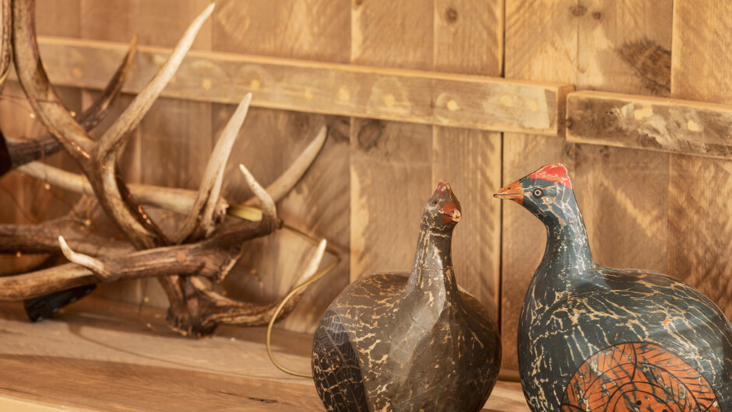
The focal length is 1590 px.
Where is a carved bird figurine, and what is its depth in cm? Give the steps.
Pixel: (409, 333)
Opposite edges: (359, 409), (459, 204)
Apparent size = √((459 − 359)² + (409 − 204)²) = 228 px
Physical size ≈ 24.0 cm
Distance = focal length × physical size / apparent size = 1590 × 24.0 / 228 = 167.4 cm
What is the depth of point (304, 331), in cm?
204.4
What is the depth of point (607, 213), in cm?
181.1
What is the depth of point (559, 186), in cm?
165.1
